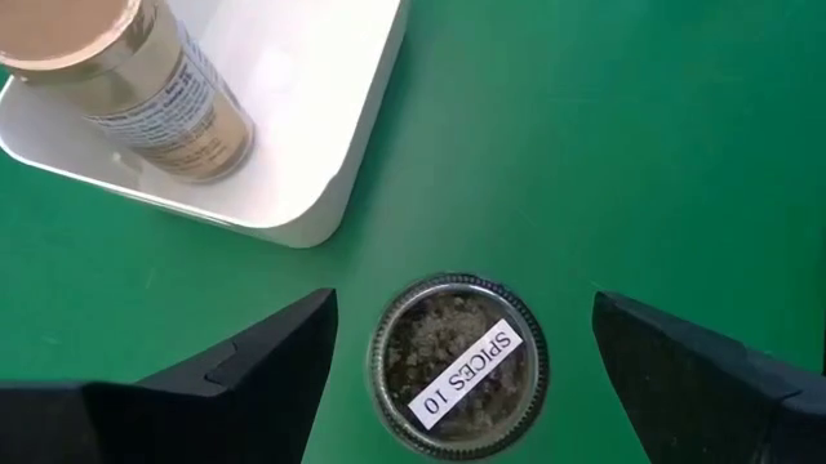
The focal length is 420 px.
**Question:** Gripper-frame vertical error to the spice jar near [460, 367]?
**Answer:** Down 0.026 m

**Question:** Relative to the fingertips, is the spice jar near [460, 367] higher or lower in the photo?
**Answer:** Lower

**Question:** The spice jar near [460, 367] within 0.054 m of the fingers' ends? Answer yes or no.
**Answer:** Yes

